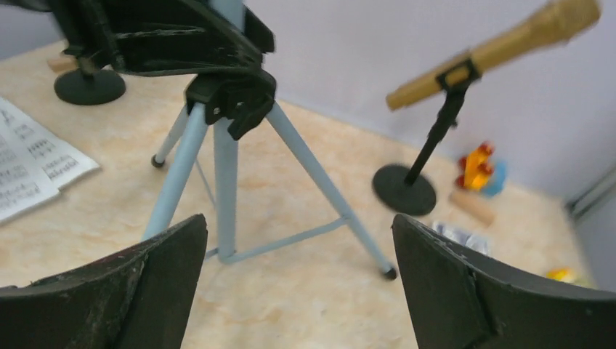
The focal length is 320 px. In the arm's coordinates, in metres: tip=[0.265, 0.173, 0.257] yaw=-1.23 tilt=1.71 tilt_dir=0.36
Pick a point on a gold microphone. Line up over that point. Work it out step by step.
Gold microphone: at (565, 17)
Spot straight below the gripper: below the picture
Gap right in the picture ≈ 0.250 m
Gap up in the picture ≈ 0.235 m
Picture right, in the arm's axes = (cos(yaw), sin(yaw)) = (cos(-1.23), sin(-1.23)) = (0.334, -0.942)
Picture up, in the arm's axes = (-sin(yaw), cos(yaw)) = (0.942, 0.334)
Move = gap right × picture right + gap up × picture up = 0.250 × (0.334, -0.942) + 0.235 × (0.942, 0.334) = (0.305, -0.157) m
Goal = tip + move = (0.265, 0.173) + (0.305, -0.157) = (0.570, 0.016) m
Distance to move = √(0.305² + (-0.157)²) = 0.343 m
Lined up already (within 0.02 m)? 0.343 ≥ 0.02, so no
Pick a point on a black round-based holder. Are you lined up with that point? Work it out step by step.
Black round-based holder: at (403, 188)
Spot straight below the gripper: below the picture
Gap right in the picture ≈ 0.206 m
Gap up in the picture ≈ 0.280 m
Picture right, in the arm's axes = (cos(yaw), sin(yaw)) = (cos(-1.23), sin(-1.23)) = (0.334, -0.942)
Picture up, in the arm's axes = (-sin(yaw), cos(yaw)) = (0.942, 0.334)
Move = gap right × picture right + gap up × picture up = 0.206 × (0.334, -0.942) + 0.280 × (0.942, 0.334) = (0.333, -0.101) m
Goal = tip + move = (0.265, 0.173) + (0.333, -0.101) = (0.598, 0.072) m
Distance to move = √(0.333² + (-0.101)²) = 0.348 m
Lined up (within 0.02 m)? 0.348 ≥ 0.02, so no
